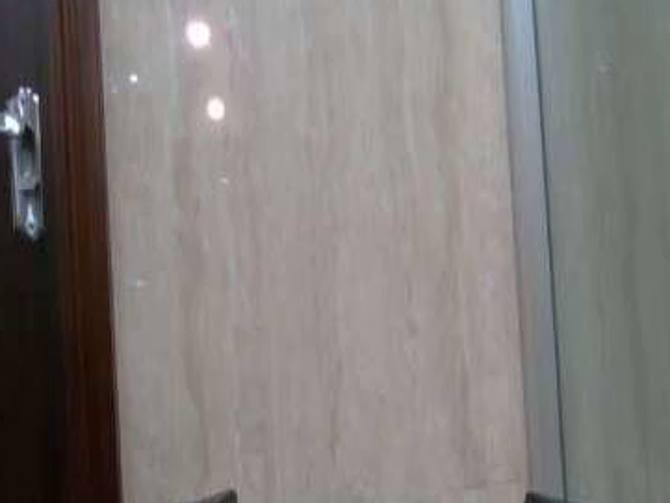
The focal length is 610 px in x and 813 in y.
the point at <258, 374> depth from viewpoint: 70.2 cm
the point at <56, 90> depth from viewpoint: 68.8 cm
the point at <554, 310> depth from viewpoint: 69.5 cm
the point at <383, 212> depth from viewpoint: 73.4 cm
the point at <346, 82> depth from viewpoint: 74.4 cm
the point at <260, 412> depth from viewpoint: 69.8 cm
